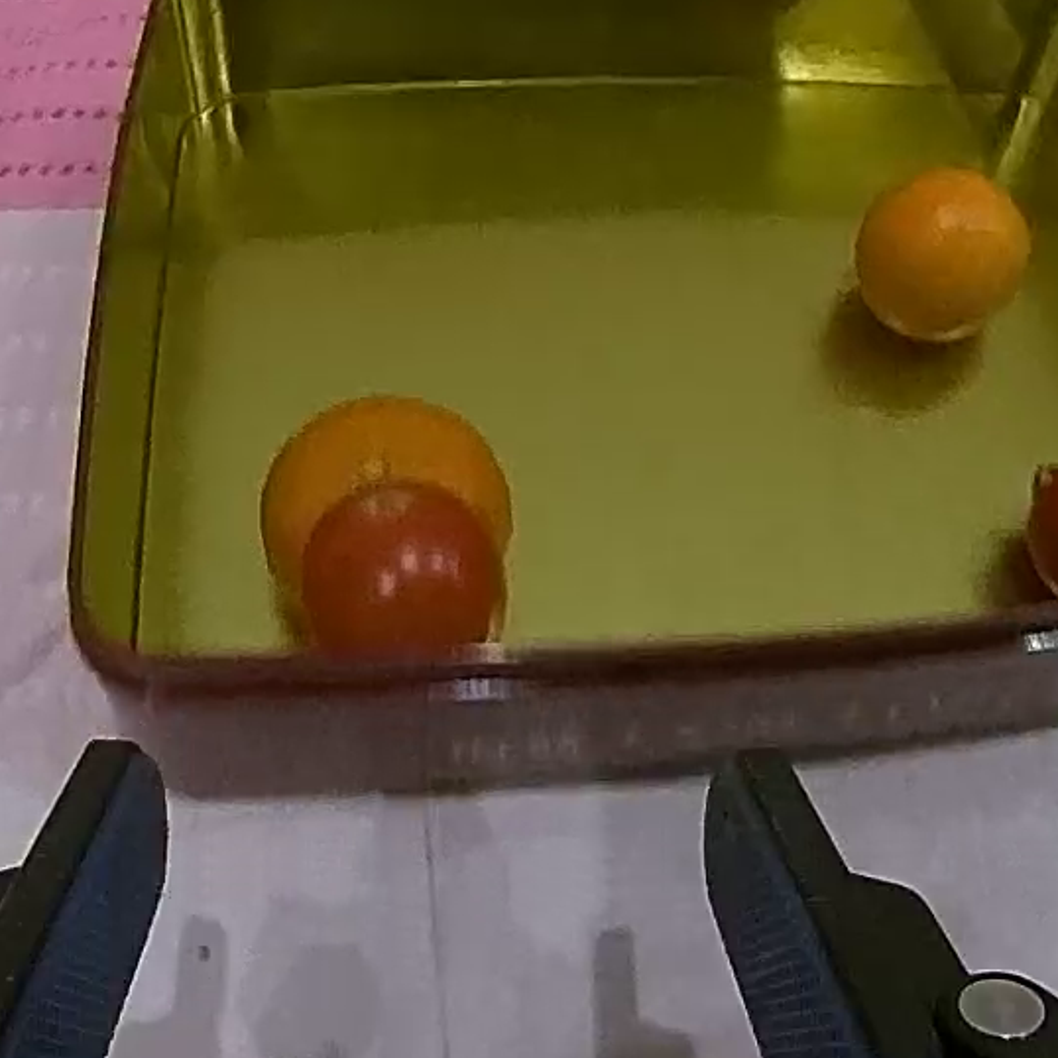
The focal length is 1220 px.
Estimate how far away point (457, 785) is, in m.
0.199
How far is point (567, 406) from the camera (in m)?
0.247
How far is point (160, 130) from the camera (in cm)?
24.7
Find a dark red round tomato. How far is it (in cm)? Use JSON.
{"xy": [396, 563], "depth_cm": 16.6}
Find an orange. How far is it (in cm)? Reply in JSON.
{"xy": [940, 252], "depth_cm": 23.5}
